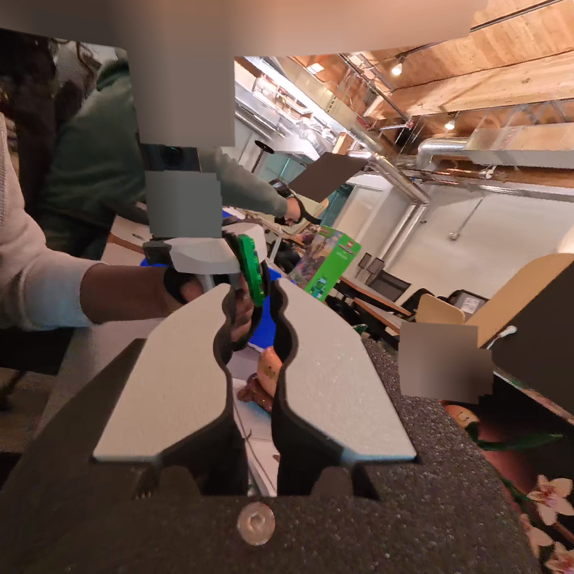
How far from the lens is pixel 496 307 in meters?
0.501

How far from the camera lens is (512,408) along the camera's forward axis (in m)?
0.316

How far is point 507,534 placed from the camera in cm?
5.2

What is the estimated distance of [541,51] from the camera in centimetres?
339.9

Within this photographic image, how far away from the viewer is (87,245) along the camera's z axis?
2.857ft

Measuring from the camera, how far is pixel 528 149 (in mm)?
3394

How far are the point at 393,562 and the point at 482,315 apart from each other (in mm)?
542

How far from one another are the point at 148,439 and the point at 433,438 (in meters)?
0.061

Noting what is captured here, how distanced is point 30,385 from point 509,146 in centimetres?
445.2

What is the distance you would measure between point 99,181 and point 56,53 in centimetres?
28.3

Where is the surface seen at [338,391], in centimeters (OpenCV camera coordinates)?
(1.2, 2.6, 7.7)

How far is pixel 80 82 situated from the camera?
28.60 inches

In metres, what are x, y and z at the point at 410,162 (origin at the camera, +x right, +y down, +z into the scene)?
(1.904, -1.926, 5.292)

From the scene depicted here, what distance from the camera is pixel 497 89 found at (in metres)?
3.690

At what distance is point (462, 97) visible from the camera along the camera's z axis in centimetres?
401.1

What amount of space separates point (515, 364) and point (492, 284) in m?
5.158

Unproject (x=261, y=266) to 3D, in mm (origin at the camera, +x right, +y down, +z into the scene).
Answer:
(-16, -11, 178)

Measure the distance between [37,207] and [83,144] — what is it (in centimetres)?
21.2
